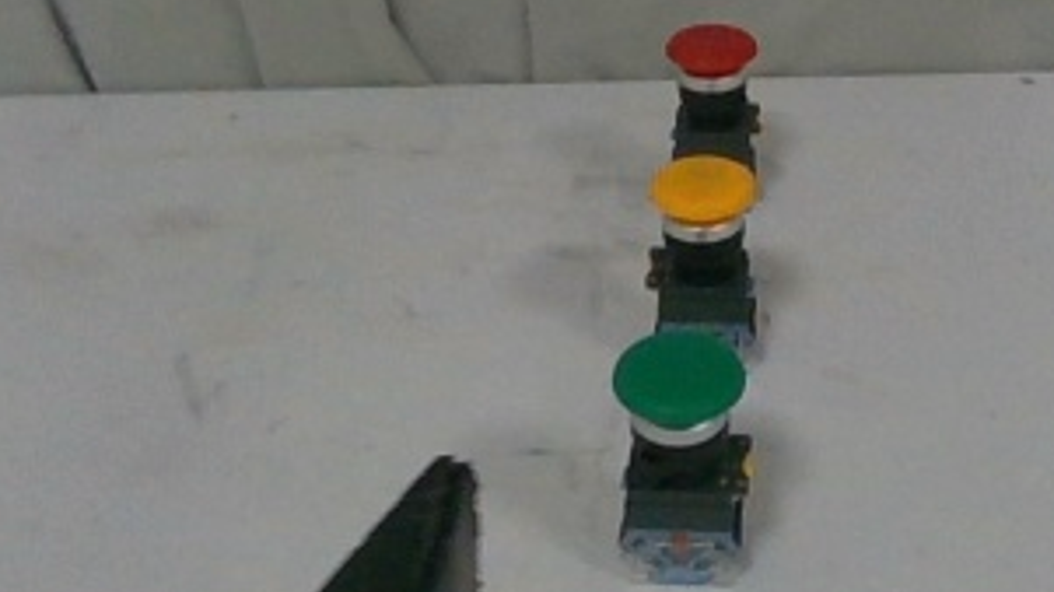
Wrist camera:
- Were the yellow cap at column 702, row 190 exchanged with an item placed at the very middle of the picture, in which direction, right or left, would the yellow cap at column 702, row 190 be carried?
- Left.
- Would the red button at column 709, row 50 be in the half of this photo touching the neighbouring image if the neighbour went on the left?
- No.
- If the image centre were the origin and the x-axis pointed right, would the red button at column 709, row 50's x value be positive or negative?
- Positive.
